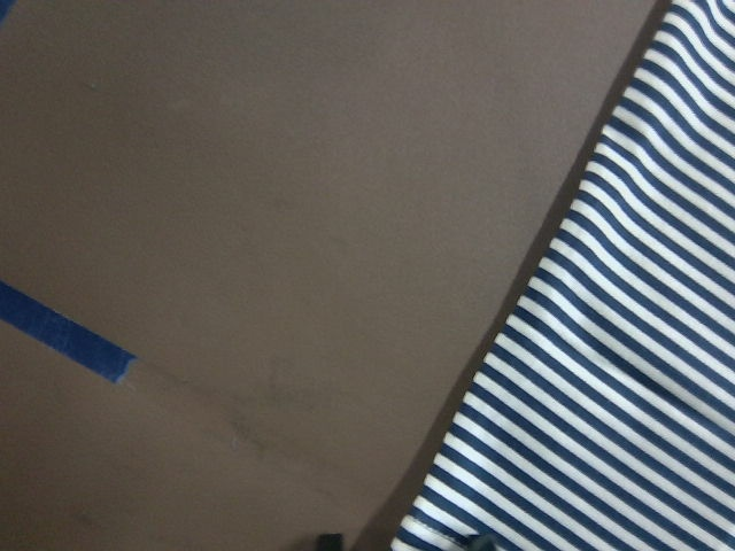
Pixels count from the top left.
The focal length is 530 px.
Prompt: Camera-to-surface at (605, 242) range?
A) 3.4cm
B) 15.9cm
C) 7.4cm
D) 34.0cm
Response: B

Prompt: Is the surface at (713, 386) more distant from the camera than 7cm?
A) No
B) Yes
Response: B

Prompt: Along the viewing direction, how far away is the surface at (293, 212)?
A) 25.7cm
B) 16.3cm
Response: B

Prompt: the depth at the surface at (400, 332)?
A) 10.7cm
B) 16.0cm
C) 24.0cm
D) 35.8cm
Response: B

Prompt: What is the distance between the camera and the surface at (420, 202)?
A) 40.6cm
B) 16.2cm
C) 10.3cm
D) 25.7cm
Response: B

